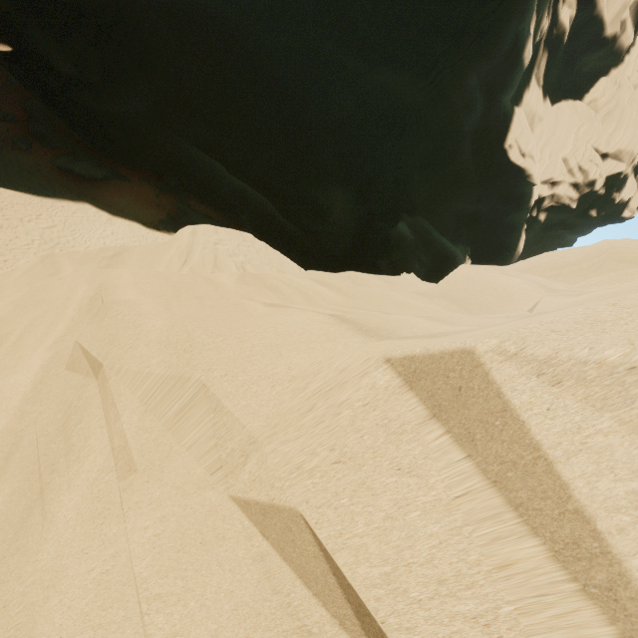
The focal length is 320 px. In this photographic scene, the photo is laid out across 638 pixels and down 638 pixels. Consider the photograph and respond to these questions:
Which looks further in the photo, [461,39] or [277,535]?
[461,39]

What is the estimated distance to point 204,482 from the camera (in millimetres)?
2107

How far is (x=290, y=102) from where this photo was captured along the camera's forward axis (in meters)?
25.8

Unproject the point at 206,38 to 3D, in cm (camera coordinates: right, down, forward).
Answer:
(-756, -1891, 2150)

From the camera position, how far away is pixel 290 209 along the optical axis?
2928 centimetres

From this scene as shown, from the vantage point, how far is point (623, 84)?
46.6 m

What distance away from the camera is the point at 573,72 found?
47188 mm

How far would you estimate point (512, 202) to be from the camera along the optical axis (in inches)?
1636

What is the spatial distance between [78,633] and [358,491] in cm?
281

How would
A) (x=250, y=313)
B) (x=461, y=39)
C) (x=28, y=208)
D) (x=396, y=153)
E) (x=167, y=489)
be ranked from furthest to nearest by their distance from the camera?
(x=396, y=153) > (x=461, y=39) > (x=28, y=208) > (x=250, y=313) > (x=167, y=489)

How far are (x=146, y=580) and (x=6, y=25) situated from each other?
3006cm

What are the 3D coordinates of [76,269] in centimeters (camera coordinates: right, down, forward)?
(-854, -174, 1122)

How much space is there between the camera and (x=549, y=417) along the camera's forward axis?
0.87m

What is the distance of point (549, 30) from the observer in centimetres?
4031

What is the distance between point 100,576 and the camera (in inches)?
97.3

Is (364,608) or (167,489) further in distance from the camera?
(167,489)

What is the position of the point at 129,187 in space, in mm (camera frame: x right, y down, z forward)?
(-15953, -11012, 26797)

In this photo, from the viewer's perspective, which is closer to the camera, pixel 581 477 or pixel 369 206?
pixel 581 477

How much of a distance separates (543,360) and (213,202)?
33518mm

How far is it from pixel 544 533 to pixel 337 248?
35.1 metres

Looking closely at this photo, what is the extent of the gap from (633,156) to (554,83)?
16.2 m

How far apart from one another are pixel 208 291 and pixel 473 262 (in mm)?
51108

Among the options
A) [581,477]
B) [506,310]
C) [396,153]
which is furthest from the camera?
[396,153]
